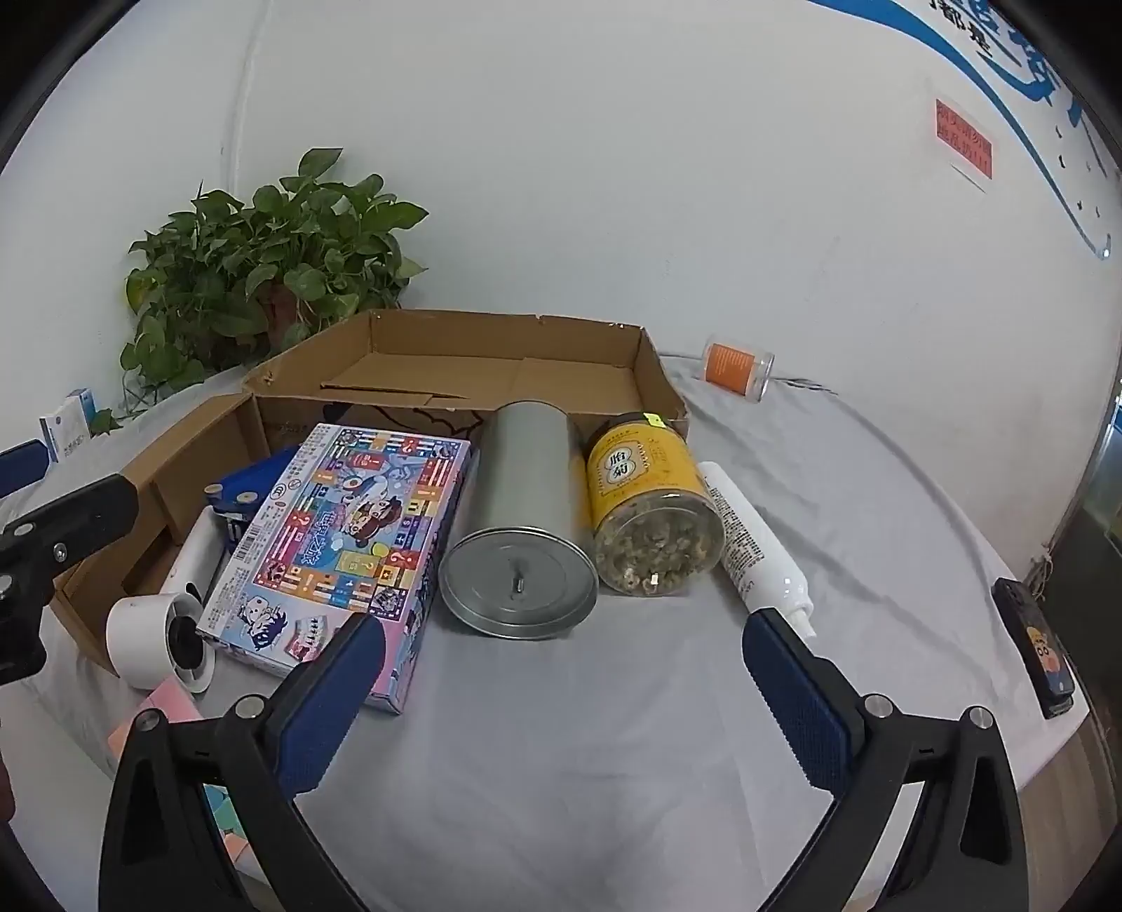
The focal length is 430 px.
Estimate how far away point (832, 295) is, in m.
0.67
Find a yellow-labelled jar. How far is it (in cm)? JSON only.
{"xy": [653, 506], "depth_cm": 24.3}
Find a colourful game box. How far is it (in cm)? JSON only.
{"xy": [344, 548], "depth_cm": 22.3}
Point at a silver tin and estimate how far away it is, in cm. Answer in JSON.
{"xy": [526, 534], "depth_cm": 20.4}
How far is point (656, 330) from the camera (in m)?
0.74
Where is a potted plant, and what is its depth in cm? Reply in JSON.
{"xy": [260, 267], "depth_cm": 42.3}
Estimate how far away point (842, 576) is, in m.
0.31
